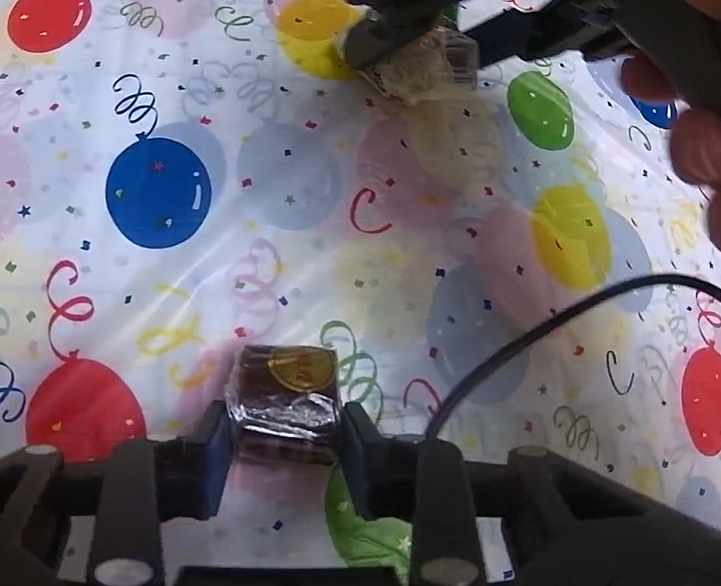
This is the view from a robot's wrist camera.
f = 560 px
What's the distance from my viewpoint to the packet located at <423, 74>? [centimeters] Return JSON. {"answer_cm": 19.6}
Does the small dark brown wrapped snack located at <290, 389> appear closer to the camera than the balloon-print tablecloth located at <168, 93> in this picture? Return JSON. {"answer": true}
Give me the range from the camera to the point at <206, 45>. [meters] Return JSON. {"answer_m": 0.211}
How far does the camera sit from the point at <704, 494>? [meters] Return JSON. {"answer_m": 0.207}
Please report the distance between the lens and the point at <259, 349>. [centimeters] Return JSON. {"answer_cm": 15.8}
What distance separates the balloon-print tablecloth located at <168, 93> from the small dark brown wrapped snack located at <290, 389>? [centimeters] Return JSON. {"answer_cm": 13.0}
